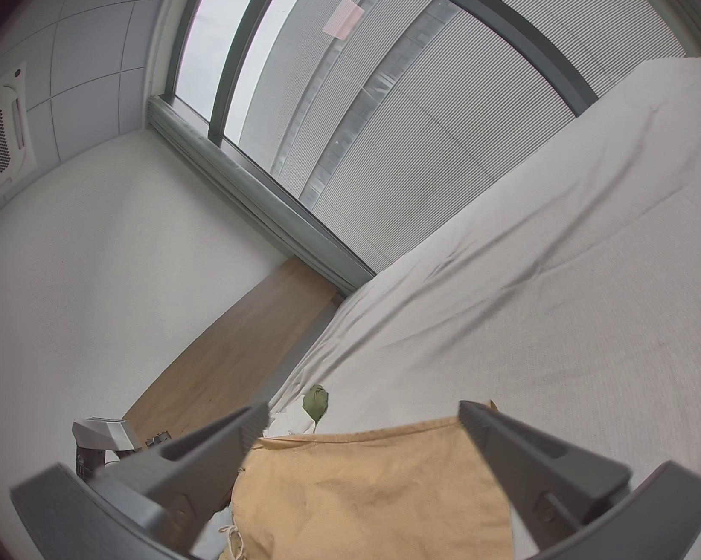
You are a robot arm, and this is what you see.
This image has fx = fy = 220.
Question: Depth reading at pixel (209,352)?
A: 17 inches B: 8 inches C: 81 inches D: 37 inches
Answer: D

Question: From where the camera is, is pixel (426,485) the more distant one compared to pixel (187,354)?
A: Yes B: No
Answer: B

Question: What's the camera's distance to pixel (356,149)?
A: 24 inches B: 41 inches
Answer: B

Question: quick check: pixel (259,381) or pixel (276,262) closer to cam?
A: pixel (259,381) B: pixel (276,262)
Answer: A

